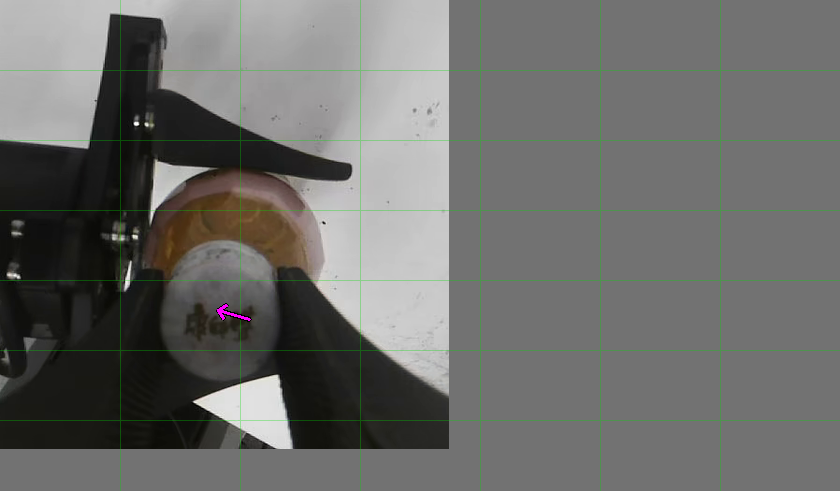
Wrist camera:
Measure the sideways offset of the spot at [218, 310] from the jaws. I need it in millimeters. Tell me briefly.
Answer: Should be 1 mm to the left.
